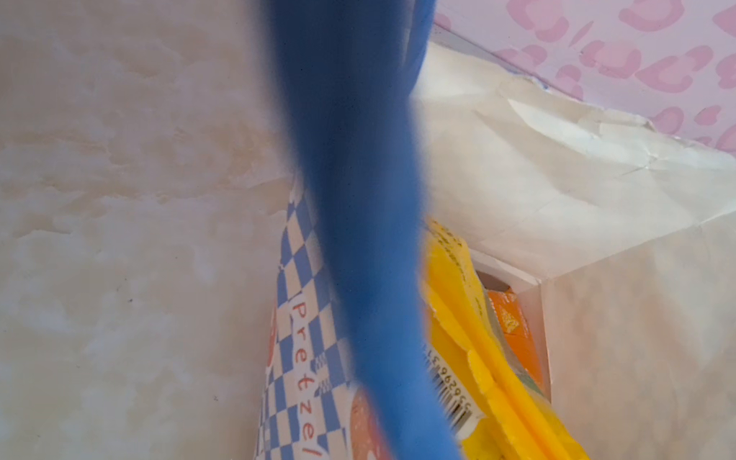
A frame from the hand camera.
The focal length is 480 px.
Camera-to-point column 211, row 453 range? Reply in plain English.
About 325 millimetres.
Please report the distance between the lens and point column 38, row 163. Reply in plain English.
361 millimetres from the camera.
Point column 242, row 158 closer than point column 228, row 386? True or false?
false
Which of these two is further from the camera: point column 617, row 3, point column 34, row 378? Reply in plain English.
I'd go with point column 617, row 3.
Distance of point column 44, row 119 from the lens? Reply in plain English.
372 millimetres.
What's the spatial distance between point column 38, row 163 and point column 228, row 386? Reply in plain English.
Approximately 180 millimetres.
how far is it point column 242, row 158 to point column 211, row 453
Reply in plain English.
Close to 204 millimetres.
